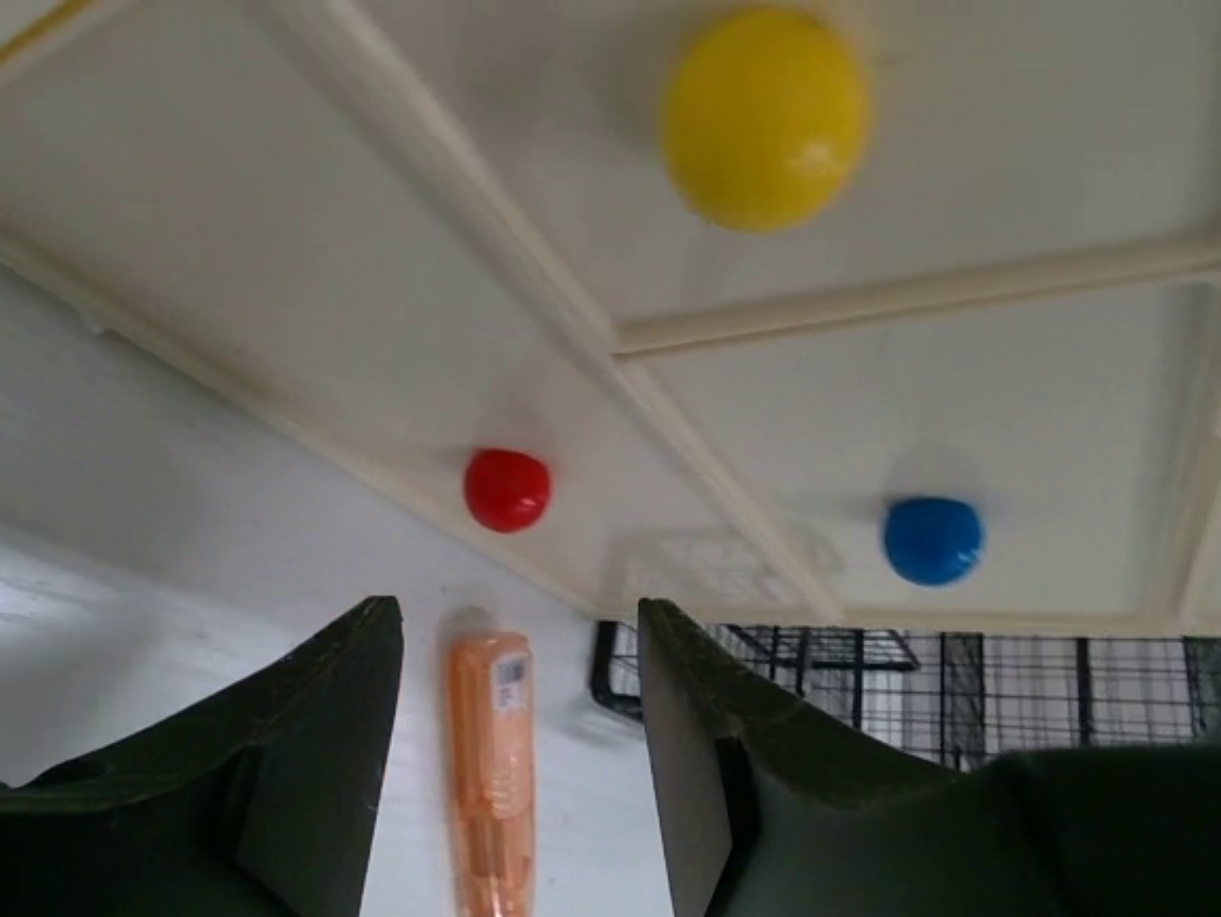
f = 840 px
**If this photo were mirrored horizontally, which would appear on the right, the red knob or the yellow cap seen at (764, 105)?**
the red knob

**If the yellow cap seen at (764, 105) were in the middle of the frame, which direction, right or left, would the camera turn to put the red knob there instead?**
left

**Sweeping your gaze down the frame from its upper edge, which would you notice first, the red knob or the yellow cap seen at (764, 105)?**
the yellow cap

**Suppose the yellow cap seen at (764, 105) and the red knob traded spots. Would the yellow cap seen at (764, 105) then be nearer the camera than the red knob?**
no

**If pixels are streamed from the bottom row upward, does the yellow cap seen at (764, 105) arrive after the red knob?**
yes

